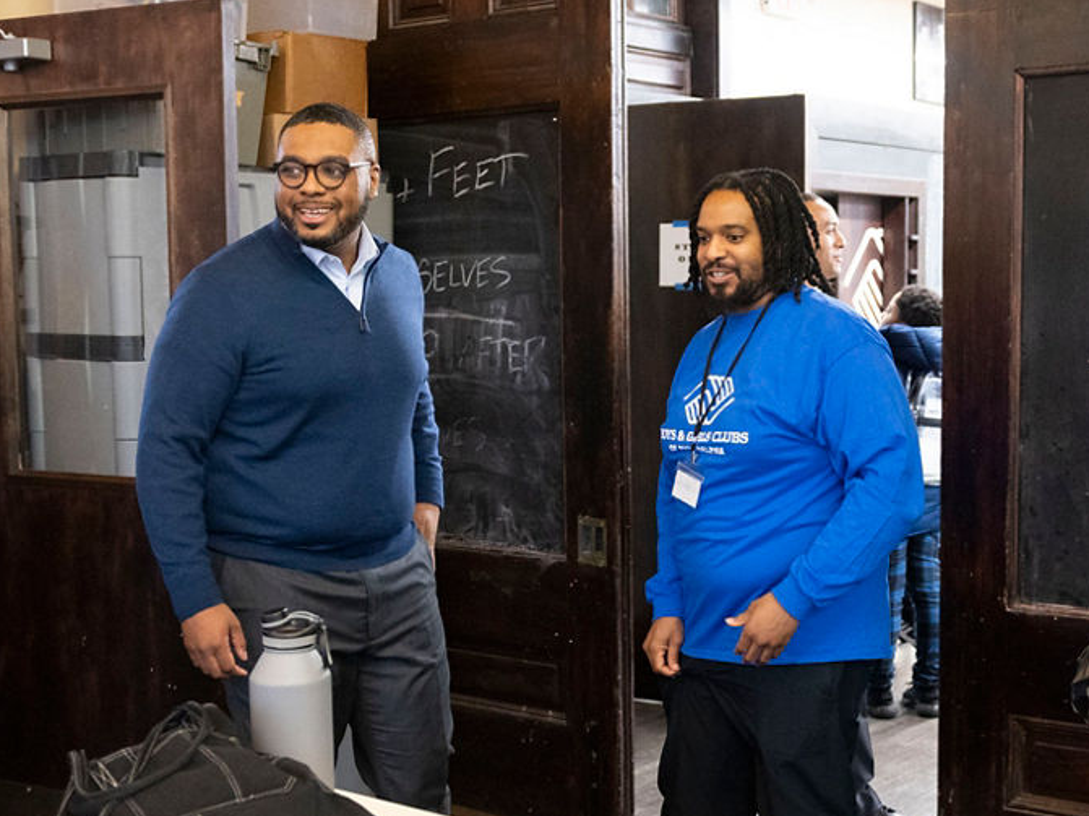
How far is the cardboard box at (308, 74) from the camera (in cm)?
413.3
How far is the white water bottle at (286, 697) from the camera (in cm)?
258.8
